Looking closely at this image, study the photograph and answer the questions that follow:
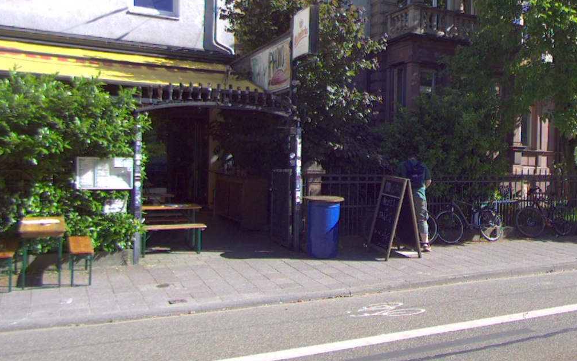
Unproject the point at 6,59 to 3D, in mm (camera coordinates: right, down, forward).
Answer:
(-4476, -1891, 10117)

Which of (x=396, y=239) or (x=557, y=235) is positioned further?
(x=557, y=235)

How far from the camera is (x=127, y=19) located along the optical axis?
14777mm

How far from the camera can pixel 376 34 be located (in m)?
9.94

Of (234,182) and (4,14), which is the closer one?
(234,182)

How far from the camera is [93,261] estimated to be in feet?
29.5

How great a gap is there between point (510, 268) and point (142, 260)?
5782 millimetres

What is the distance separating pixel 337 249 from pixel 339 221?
1473 mm

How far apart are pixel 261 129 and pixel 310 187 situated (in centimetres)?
170

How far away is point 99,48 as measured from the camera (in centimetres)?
1343

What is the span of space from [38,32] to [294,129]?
261 inches

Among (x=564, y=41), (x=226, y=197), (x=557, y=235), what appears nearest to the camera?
(x=564, y=41)

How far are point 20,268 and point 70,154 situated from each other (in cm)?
174

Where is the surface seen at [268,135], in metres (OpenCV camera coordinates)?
(-0.35, -0.85, 11.32)

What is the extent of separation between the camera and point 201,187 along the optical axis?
15947 millimetres

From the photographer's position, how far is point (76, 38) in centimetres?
1374

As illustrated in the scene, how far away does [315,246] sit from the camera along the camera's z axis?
9833 millimetres

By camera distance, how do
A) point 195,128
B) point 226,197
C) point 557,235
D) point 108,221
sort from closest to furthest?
1. point 108,221
2. point 557,235
3. point 226,197
4. point 195,128

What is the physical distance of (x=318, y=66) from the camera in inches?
406

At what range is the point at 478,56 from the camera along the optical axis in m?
13.4

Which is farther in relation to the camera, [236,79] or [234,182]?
[234,182]

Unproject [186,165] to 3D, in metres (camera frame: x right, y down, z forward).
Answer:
(-2.88, -0.44, 17.27)

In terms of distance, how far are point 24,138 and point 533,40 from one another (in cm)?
945
